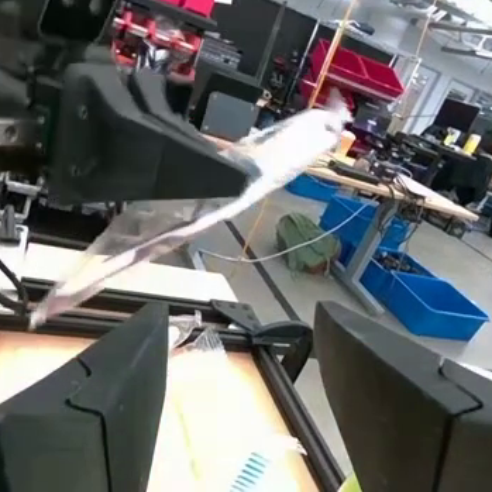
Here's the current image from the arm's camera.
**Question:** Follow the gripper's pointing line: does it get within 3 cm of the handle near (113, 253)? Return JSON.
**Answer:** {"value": false}

